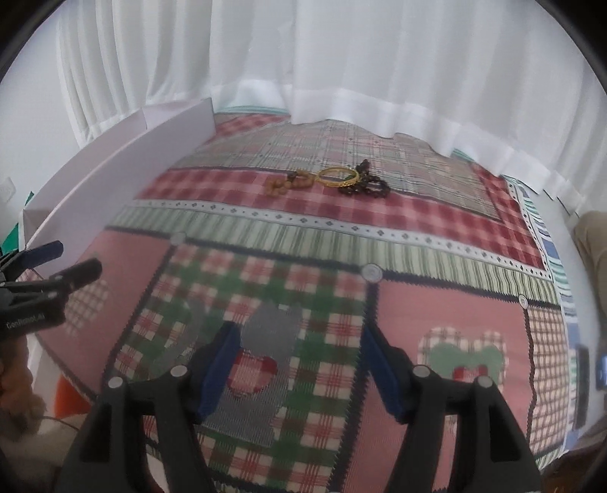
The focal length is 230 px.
farther from viewpoint the spot at (196, 74) vs the spot at (270, 286): The spot at (196, 74).
farther one between the spot at (328, 81) and the spot at (142, 289): The spot at (328, 81).
d(the spot at (192, 371), the spot at (328, 81)): 0.561 m.
